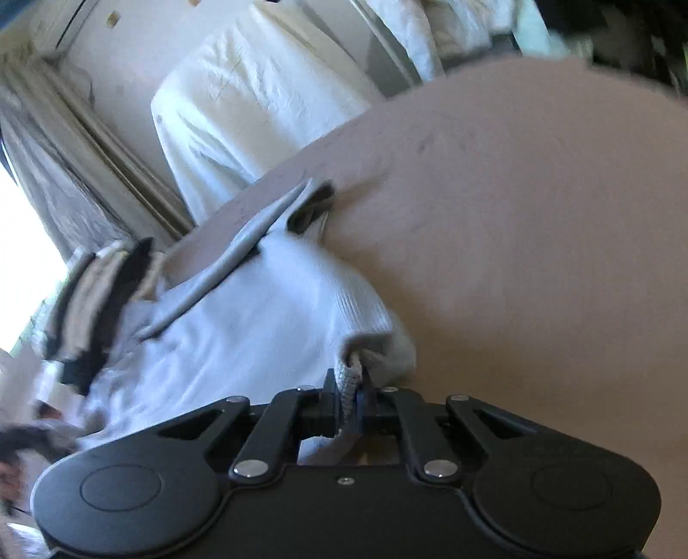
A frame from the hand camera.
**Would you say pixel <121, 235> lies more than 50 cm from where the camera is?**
yep

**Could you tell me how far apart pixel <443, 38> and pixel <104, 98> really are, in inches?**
61.5 in

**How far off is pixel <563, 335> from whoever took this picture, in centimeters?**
12.7 cm

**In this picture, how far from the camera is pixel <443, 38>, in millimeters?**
720 mm

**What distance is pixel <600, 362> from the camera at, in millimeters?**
107 mm

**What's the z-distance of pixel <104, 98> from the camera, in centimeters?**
105.0 cm

